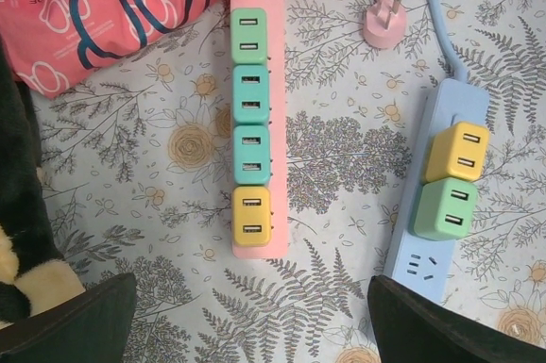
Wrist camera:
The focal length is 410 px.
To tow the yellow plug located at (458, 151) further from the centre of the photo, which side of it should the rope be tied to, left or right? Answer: right
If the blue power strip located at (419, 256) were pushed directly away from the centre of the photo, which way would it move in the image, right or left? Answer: right
